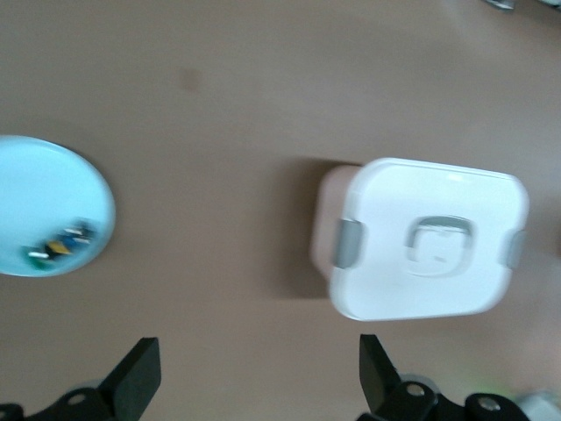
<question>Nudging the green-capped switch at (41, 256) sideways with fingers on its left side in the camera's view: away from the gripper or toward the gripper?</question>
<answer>toward the gripper</answer>
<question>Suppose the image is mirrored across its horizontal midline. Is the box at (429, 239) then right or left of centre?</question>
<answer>right</answer>
